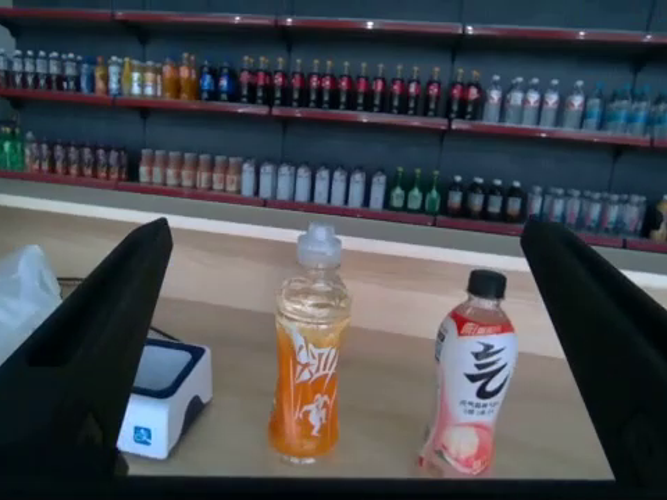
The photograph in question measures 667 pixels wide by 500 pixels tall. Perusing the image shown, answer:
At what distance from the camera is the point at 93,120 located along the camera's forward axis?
239.6cm

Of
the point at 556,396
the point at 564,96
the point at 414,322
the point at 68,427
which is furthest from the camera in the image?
the point at 564,96

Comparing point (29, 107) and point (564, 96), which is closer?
point (564, 96)

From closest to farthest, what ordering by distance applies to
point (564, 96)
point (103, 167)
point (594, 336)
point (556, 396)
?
point (594, 336)
point (556, 396)
point (564, 96)
point (103, 167)

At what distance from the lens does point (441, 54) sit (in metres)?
2.089

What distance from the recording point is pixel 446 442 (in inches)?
15.19

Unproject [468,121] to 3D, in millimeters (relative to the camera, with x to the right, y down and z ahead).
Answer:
(591, -560, 2026)

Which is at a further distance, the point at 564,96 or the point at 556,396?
the point at 564,96

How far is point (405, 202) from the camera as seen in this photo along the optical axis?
2.281m

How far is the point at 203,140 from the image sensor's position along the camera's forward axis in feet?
7.930

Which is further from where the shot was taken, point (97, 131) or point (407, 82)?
point (97, 131)

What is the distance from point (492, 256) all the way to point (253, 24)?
183.6cm

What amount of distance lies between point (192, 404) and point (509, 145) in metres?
2.104

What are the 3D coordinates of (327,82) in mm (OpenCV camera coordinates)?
(-30, -763, 2097)

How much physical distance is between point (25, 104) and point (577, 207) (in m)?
2.828

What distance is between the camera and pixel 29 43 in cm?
238.3

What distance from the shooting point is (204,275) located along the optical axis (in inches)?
30.73

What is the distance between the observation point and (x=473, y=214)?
2.195 meters

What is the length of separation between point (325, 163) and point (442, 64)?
72.2 centimetres

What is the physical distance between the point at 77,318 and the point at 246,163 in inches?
87.38

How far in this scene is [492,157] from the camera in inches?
88.03

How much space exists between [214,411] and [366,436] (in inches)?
6.55

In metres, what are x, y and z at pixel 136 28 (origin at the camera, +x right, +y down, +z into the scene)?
(-0.956, -1.078, 2.188)
